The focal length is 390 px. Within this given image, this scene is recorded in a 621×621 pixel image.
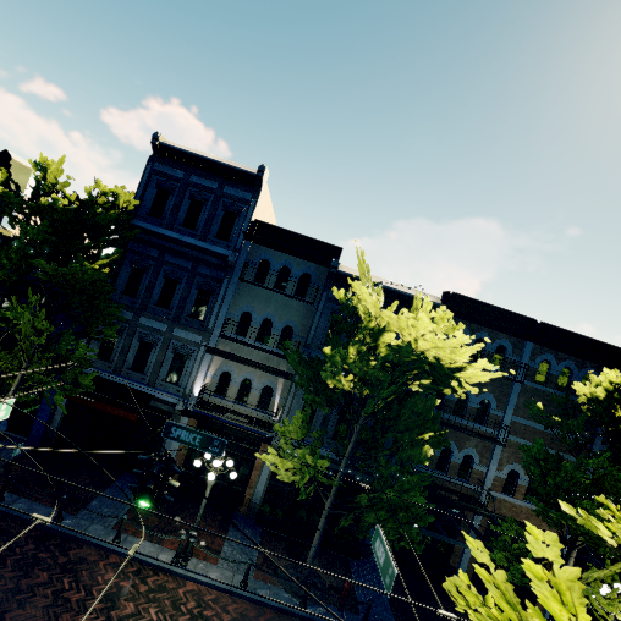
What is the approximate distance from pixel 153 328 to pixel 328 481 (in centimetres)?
993

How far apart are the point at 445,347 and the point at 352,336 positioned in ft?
13.8

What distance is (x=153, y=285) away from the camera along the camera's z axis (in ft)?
57.3

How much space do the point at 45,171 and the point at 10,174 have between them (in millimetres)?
5896

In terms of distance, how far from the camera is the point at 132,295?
17605mm

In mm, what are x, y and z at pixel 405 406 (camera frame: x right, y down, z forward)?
(3360, 3407, 14192)

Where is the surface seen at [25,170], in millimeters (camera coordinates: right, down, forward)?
(-12902, -6328, 17107)

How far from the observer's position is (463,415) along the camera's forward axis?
17.7 m

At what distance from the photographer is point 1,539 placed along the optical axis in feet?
37.0

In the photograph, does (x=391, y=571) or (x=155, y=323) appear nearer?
(x=391, y=571)

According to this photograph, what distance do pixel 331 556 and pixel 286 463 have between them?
6788 mm

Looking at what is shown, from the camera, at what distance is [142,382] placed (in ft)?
56.5

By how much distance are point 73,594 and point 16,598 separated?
1.29 metres

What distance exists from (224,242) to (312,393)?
322 inches

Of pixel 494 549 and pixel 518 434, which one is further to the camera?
pixel 518 434

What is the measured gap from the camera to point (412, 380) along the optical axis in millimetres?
12622

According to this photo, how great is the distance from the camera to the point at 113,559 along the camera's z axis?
39.5 ft

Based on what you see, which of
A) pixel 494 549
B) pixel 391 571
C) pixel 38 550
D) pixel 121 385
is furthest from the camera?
pixel 121 385

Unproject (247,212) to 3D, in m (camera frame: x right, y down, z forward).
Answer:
(-2.85, -4.43, 17.35)

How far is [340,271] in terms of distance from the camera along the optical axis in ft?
54.6

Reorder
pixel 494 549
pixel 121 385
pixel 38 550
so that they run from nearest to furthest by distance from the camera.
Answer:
pixel 38 550, pixel 494 549, pixel 121 385

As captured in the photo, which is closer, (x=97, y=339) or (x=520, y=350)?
(x=97, y=339)

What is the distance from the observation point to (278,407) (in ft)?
56.1
